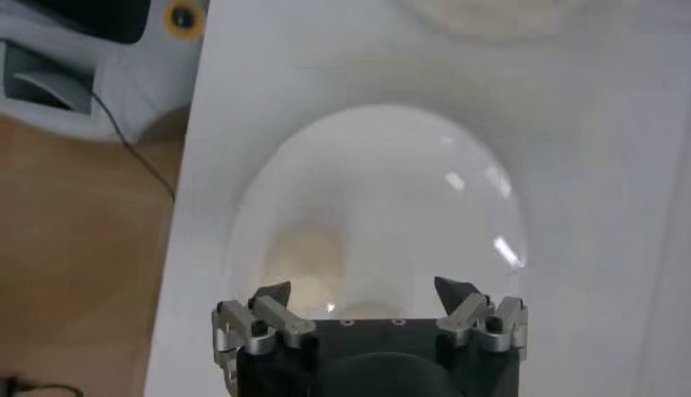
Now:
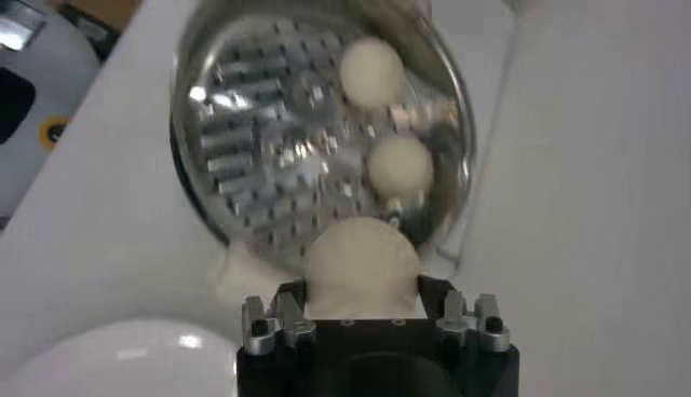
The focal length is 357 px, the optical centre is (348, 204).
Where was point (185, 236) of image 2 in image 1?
[386, 33]
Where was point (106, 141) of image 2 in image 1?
out of view
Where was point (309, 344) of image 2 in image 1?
on the gripper
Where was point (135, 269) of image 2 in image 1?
[343, 75]
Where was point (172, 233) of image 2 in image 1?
[372, 30]
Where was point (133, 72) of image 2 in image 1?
out of view
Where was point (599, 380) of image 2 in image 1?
out of view
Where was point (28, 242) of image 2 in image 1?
[234, 54]
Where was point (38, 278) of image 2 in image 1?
[253, 93]
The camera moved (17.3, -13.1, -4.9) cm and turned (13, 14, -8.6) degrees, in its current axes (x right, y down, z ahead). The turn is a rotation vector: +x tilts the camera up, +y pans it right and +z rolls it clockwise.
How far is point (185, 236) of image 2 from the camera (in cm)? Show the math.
Match in image 1: (386, 33)
Lens distortion: small
Corrected for the turn = (386, 33) rotated by (-13, -14, 8.6) degrees = (316, 125)
Parallax in x = 316 - 185 = 131 px
Pixels from centre = 316 - 348 = -32 px
Depth = (focal length * move right - pixels from centre * move ahead) / parallax = (357 * 17.3 - (-32) * (-4.9)) / 131 = (6176.1 - 156.8) / 131 = 6019.3 / 131 = 45.9 cm
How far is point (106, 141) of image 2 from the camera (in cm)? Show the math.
Match in image 1: out of view, so can't triangulate
Depth by eye ~ 42.7 cm
